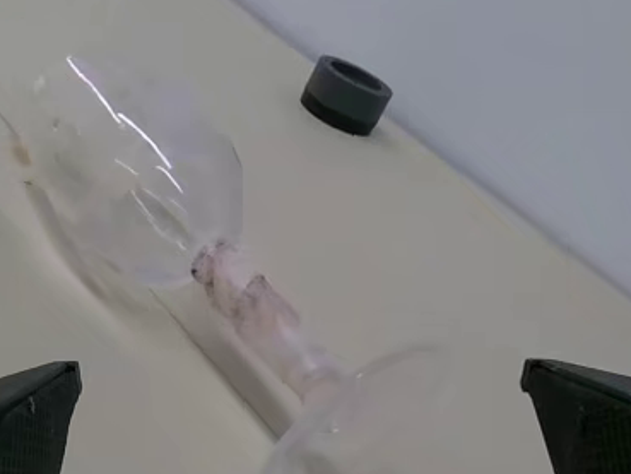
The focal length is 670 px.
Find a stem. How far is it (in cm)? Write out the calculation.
Pixel: (265, 320)
Edges: (242, 339), (286, 302)
Size in the image = √((286 − 242)² + (339 − 302)²) = 57 px
True size ≈ 2.1 cm
Depth = focal length × true size ÷ size in the image = 670 × 2.1 ÷ 57 = 24.7 cm
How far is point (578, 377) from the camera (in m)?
0.088
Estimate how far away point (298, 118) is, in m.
0.512
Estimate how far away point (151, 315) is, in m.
0.256
